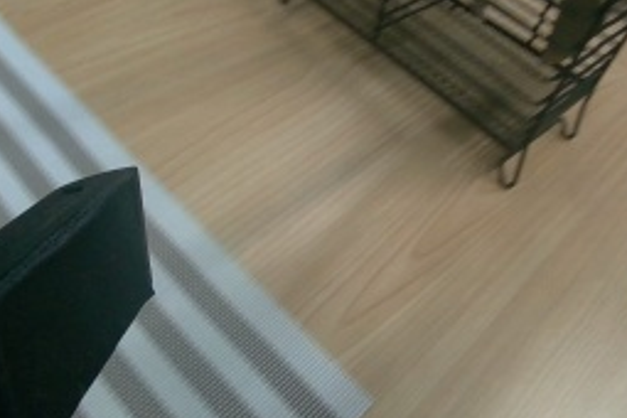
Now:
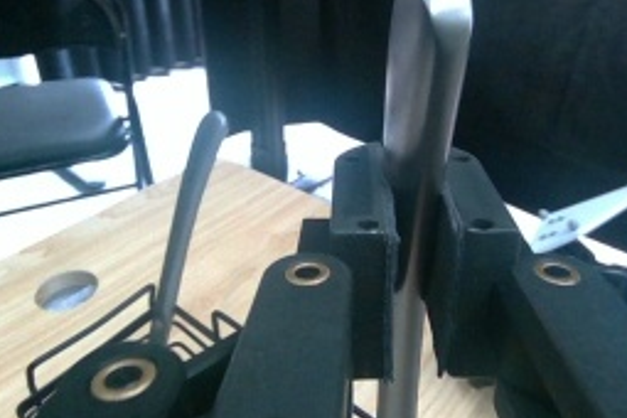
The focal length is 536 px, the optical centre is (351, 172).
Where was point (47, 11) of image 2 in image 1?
out of view
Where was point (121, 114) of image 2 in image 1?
out of view
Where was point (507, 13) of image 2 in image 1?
out of view
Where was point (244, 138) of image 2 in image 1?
out of view
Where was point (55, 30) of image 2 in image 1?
out of view
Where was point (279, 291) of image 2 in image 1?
on the gripper
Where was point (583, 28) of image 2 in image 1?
out of view
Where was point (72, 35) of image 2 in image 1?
out of view
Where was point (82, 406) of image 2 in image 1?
on the gripper
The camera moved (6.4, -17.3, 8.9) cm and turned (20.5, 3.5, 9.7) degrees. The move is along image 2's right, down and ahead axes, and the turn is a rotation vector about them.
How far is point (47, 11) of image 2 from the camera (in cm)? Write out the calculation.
Same point in image 1: out of view, so can't triangulate
Depth ≈ 88.4 cm
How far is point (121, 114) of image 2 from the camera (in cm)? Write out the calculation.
Same point in image 1: out of view, so can't triangulate
Depth ≈ 115.1 cm
